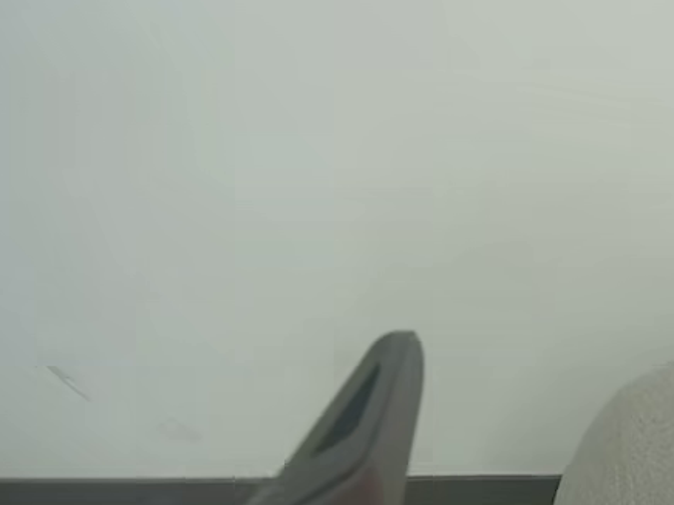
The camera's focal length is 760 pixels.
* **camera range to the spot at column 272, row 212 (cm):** 65.3
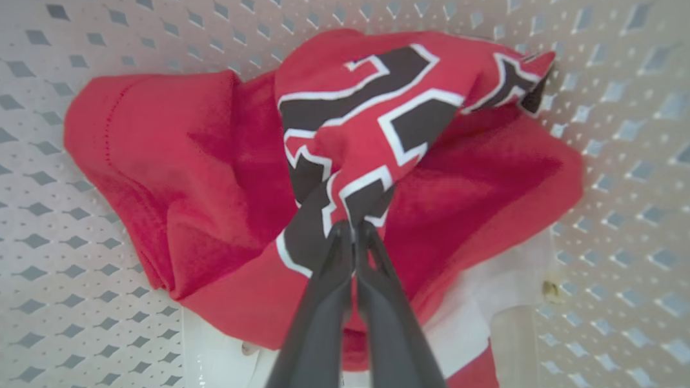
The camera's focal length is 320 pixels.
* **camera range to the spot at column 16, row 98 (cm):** 11.0
